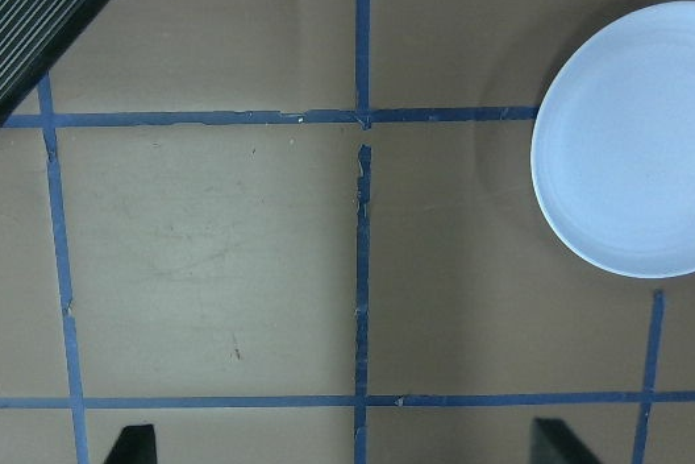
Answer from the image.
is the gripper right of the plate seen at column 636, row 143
No.
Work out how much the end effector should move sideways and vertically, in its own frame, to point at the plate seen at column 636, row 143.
Right: 0.247 m, up: 0.079 m.
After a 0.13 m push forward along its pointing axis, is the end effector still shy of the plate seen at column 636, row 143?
Yes.
